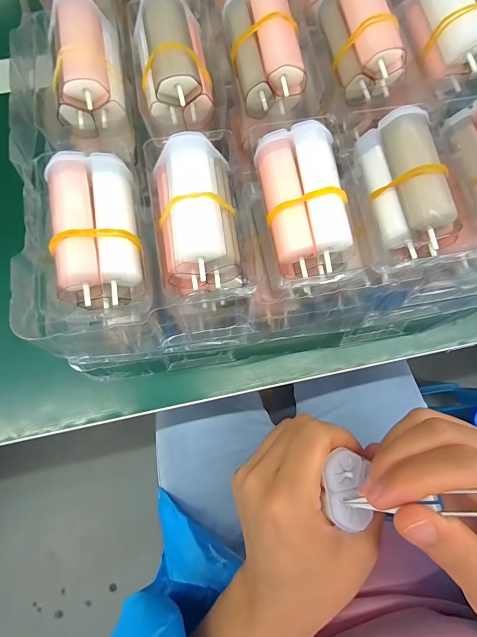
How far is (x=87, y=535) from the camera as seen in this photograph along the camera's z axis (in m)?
0.800

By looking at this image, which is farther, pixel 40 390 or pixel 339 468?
pixel 40 390

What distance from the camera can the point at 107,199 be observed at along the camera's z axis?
14.9cm

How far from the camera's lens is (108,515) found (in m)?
0.829

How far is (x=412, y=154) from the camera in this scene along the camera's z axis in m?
0.154

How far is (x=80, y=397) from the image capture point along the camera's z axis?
22.4 cm

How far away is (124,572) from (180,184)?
95.2 centimetres

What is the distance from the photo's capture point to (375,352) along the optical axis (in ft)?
0.768

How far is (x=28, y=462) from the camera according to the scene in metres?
0.797

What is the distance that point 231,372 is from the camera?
0.771ft

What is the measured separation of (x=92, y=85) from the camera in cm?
16.8

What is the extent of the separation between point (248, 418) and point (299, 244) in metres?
0.289

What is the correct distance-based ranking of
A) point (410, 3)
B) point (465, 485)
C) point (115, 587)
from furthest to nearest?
point (115, 587)
point (410, 3)
point (465, 485)

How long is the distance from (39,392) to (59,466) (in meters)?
0.754

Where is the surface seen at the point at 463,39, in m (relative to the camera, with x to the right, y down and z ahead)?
(0.121, -0.149, 0.173)

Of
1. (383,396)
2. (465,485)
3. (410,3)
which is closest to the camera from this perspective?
(465,485)

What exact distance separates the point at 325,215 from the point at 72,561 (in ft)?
3.236

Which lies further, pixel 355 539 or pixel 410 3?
pixel 410 3

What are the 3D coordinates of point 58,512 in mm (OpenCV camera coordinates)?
(-443, 476, 797)

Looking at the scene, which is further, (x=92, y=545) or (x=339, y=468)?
(x=92, y=545)

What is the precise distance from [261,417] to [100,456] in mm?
644

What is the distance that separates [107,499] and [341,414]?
738 mm

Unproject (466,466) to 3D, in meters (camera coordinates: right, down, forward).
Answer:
(0.090, 0.058, 0.128)
